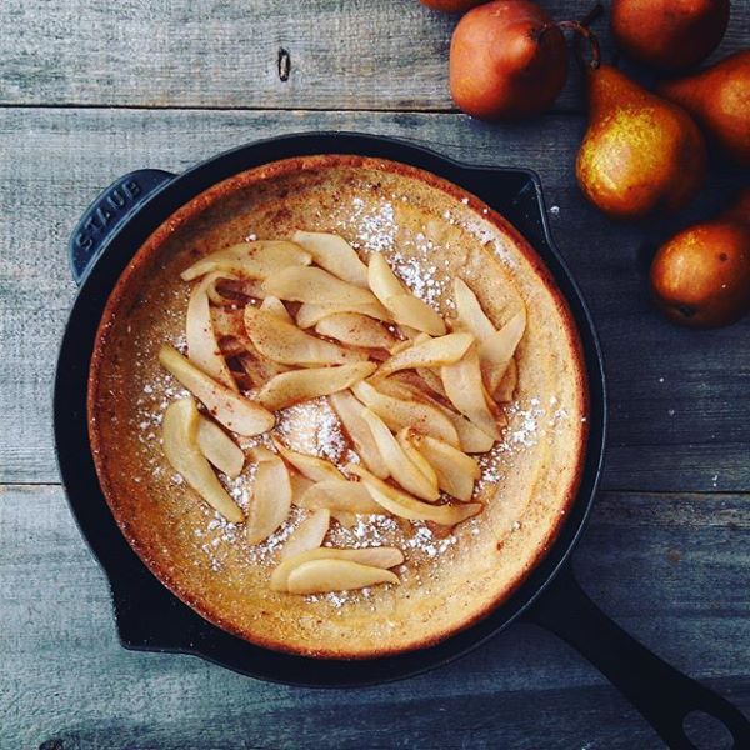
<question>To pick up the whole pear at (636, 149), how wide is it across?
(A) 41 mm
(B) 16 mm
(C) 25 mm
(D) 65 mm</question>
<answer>(D)</answer>
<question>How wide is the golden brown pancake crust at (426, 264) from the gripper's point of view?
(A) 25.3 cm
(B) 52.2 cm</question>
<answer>(A)</answer>
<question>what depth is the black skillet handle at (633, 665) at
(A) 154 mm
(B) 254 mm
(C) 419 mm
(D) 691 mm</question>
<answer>(D)</answer>
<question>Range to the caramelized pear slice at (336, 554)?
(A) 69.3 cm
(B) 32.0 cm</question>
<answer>(A)</answer>
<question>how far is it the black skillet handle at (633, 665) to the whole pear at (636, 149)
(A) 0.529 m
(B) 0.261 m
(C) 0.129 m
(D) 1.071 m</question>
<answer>(B)</answer>
